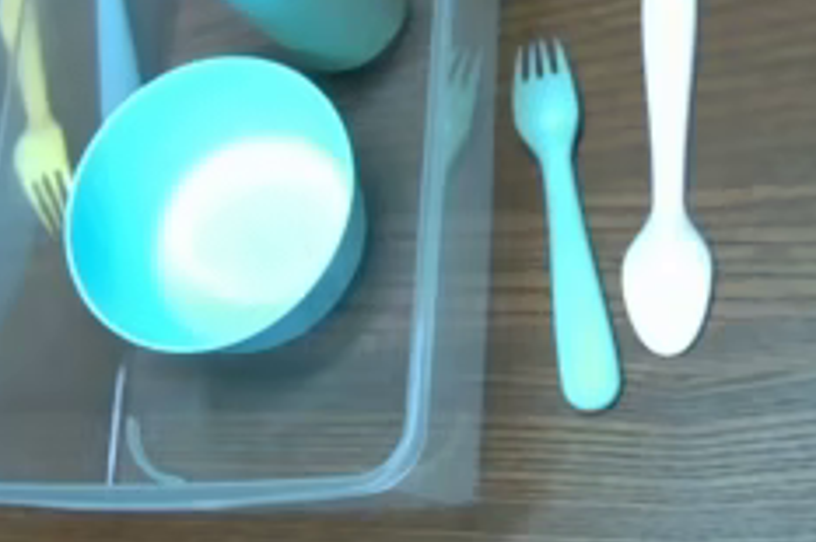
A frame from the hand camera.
The blue bowl at pixel <215, 232> is approximately 11 cm in width.
The blue bowl at pixel <215, 232> has a depth from the camera of 47 cm.
The depth at the white spoon at pixel <663, 264> is 43 cm.
